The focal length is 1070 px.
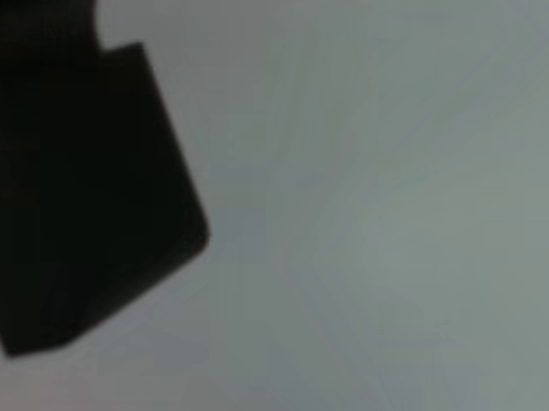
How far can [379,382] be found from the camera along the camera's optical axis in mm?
201

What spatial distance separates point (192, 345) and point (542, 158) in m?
0.077

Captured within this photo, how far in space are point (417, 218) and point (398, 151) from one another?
0.046 feet

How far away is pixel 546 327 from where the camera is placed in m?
0.196

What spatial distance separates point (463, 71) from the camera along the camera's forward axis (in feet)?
0.684

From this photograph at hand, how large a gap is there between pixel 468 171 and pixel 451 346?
34 millimetres

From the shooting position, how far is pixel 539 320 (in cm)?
19.6

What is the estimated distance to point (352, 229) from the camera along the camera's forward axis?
0.208 metres

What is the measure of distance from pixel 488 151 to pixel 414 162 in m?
0.014

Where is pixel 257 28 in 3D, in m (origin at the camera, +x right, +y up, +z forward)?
(-0.003, 0.036, 0.220)

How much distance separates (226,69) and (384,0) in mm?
35

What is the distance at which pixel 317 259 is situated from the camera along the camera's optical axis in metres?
0.208

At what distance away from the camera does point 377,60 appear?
0.699 ft

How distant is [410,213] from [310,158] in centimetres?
2.3

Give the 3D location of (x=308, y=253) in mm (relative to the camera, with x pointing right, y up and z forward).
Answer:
(7, -9, 209)

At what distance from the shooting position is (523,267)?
199 mm

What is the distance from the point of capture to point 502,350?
0.197 m

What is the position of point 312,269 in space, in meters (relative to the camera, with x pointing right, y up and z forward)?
(0.007, -0.013, 0.208)
